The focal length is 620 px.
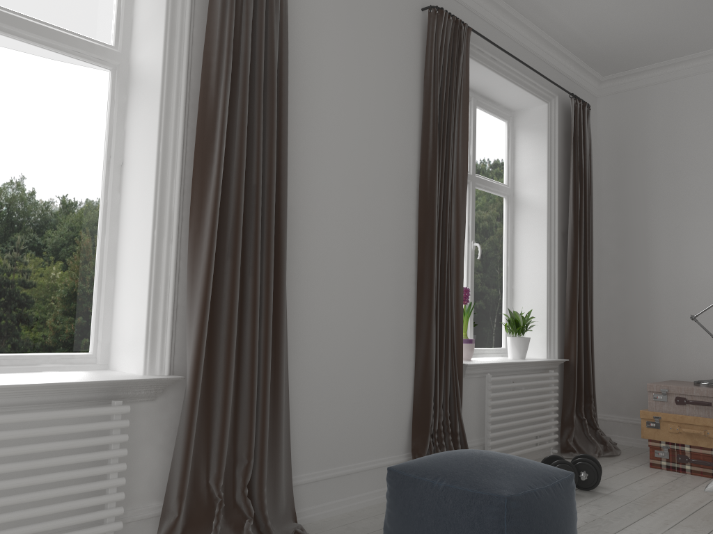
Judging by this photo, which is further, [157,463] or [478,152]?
[478,152]

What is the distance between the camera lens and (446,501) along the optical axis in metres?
2.05

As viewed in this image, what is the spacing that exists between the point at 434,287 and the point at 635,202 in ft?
8.34

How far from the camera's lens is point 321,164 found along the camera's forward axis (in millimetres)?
2920

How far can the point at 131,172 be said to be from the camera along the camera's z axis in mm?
2481

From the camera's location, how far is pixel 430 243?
11.1 feet

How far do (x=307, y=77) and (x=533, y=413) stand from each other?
2.60 m

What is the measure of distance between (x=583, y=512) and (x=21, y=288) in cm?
272

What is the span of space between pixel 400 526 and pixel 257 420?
661 mm

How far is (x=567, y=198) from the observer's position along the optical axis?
4809mm

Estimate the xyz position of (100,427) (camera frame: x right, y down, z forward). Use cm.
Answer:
(-83, 52, 200)

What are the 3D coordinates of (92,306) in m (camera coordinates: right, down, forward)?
(-1.05, 0.16, 2.47)

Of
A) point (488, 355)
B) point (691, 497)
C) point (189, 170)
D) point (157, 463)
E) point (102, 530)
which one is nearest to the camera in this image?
point (102, 530)

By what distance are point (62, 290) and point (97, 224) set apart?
0.99 feet

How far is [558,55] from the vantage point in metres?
4.72

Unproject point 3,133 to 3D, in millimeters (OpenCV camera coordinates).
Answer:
(-1292, -491, 2261)

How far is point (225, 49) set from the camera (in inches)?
95.1

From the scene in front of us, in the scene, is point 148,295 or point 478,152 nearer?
point 148,295

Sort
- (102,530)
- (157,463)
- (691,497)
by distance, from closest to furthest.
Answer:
(102,530) < (157,463) < (691,497)

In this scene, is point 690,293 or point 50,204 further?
point 690,293

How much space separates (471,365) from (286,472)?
4.68 ft

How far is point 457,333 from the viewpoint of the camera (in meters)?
3.52

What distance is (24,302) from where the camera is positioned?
2288 mm
